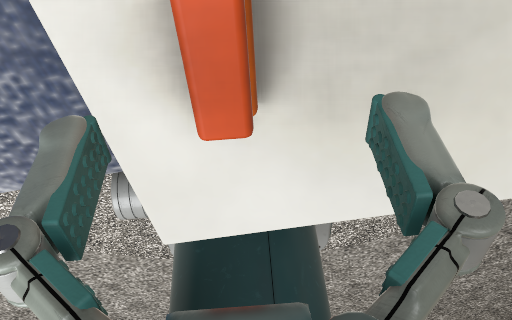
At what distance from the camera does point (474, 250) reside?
0.087m

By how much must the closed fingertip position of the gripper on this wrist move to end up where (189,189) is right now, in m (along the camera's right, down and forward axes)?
(-0.023, 0.022, 0.069)

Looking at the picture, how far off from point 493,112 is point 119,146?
140 mm

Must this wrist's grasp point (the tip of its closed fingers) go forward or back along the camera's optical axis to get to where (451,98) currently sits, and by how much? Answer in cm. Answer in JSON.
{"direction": "forward", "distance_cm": 4.1}

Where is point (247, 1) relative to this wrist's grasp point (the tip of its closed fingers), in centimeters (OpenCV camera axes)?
(0.3, -3.4, 0.2)

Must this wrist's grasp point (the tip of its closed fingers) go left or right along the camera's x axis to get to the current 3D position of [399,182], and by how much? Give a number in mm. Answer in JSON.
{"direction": "right", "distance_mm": 37}

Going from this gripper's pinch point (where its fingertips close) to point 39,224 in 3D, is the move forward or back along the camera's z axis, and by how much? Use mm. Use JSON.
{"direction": "back", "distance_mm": 25}

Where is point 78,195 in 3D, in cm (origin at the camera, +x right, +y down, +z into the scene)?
(-4.0, 0.8, 10.1)

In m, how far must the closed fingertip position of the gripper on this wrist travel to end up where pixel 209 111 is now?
0.016

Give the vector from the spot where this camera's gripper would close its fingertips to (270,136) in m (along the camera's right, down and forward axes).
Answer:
(0.011, 0.001, 0.049)

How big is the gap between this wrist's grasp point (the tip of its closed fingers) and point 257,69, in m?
0.034

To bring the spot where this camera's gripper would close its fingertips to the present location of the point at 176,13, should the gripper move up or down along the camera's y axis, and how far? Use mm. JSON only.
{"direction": "up", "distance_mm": 26}

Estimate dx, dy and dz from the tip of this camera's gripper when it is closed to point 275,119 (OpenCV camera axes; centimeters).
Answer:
(1.2, -0.5, 4.3)

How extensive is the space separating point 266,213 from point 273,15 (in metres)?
0.097

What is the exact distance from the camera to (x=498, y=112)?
0.546 feet

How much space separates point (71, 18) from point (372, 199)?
0.459 ft

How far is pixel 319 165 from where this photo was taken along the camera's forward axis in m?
0.182

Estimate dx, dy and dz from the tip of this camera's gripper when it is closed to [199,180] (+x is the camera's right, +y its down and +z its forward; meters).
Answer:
(-0.018, 0.018, 0.065)

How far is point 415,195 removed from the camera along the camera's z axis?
0.091 m

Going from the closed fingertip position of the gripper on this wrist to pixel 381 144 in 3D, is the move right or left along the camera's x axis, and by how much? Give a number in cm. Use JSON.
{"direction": "right", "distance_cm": 3.6}
